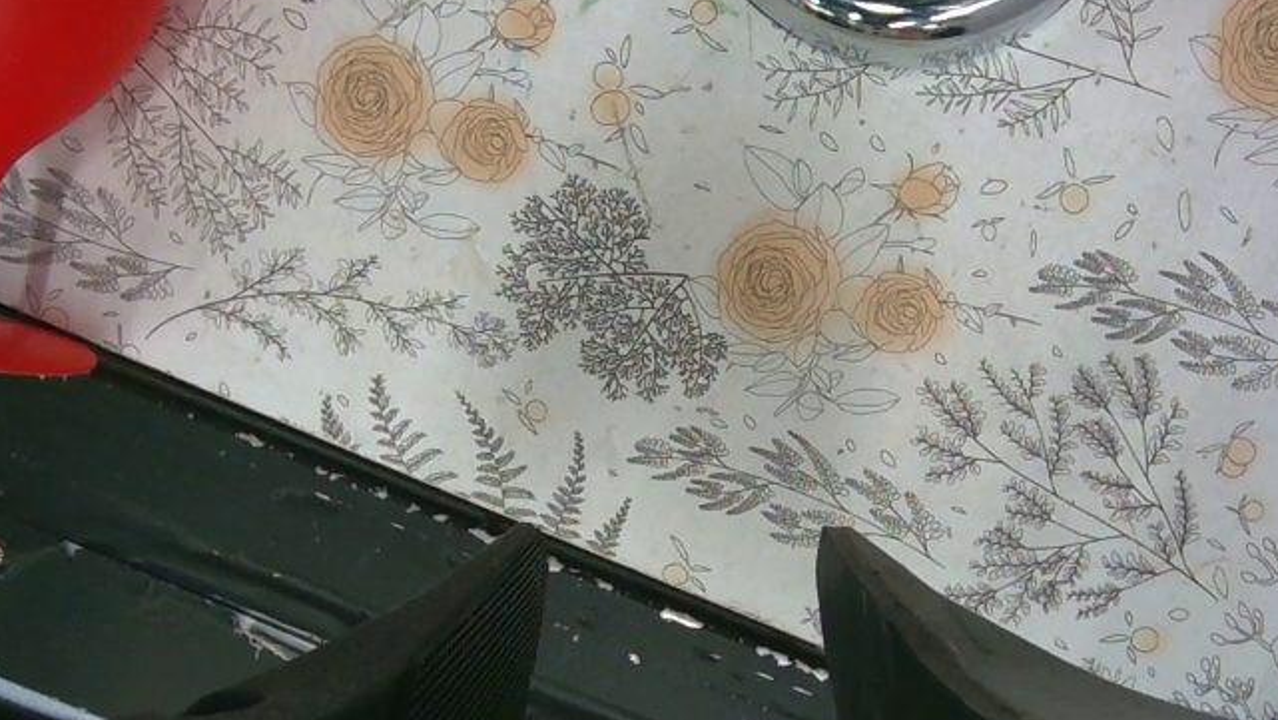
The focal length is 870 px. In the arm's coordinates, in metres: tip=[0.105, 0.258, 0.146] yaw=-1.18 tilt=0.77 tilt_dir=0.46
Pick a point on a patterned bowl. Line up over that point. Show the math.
Patterned bowl: pixel (892, 8)
Going straight down, the gripper lands at: (719, 453)
Offset right in the picture ≈ 0.054 m
Offset up in the picture ≈ 0.136 m
Picture right, in the arm's axes = (cos(yaw), sin(yaw)) = (cos(-1.18), sin(-1.18)) = (0.381, -0.925)
Picture up, in the arm's axes = (-sin(yaw), cos(yaw)) = (0.925, 0.381)
Move = offset right × picture right + offset up × picture up = 0.054 × (0.381, -0.925) + 0.136 × (0.925, 0.381) = (0.146, 0.002) m
New position = tip + move = (0.105, 0.258) + (0.146, 0.002) = (0.251, 0.260) m
Length of the move = √(0.146² + 0.002²) = 0.146 m
Lined up already (within 0.02 m)? 0.146 ≥ 0.02, so no
